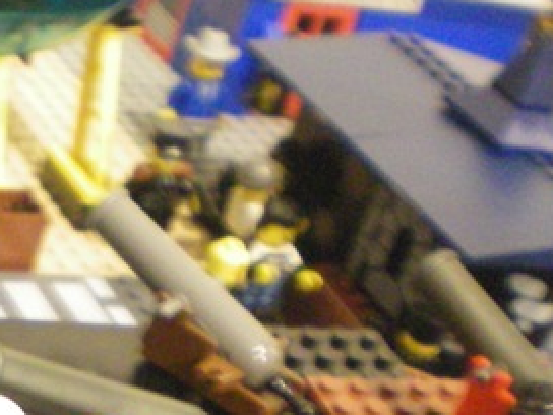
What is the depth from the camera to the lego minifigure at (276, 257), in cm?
50.1
